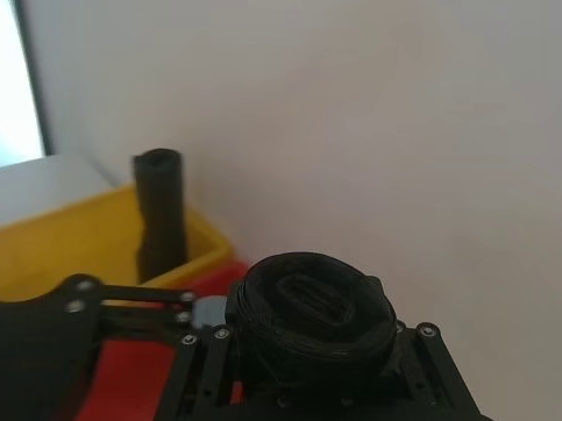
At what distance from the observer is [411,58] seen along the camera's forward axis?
25.8 centimetres

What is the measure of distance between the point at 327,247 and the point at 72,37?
527 mm

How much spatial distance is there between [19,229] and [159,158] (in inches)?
6.66

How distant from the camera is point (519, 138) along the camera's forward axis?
0.729ft

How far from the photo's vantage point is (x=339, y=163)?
12.89 inches

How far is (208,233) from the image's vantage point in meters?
0.494

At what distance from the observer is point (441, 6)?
23.5 centimetres

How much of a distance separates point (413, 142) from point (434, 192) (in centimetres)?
3.2

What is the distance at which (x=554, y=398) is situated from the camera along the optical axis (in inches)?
9.72

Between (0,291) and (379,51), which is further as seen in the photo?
(0,291)

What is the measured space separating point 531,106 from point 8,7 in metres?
0.855

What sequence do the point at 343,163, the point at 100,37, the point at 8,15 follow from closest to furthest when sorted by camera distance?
the point at 343,163 → the point at 100,37 → the point at 8,15

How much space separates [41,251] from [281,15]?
1.148 ft

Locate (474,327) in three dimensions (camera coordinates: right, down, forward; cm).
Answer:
(11.8, 7.2, 27.7)

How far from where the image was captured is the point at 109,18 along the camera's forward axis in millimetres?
545

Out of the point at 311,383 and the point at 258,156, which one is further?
the point at 258,156

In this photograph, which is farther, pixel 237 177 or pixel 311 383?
pixel 237 177

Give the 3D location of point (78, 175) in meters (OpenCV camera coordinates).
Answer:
(-0.305, -0.053, 0.690)

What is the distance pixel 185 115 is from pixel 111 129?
0.716 feet

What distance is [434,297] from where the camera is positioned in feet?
0.967

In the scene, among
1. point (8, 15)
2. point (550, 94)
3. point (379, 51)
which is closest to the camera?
point (550, 94)

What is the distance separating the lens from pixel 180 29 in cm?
43.7

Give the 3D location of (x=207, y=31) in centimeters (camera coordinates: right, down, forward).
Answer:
(-6.5, -15.8, 40.5)
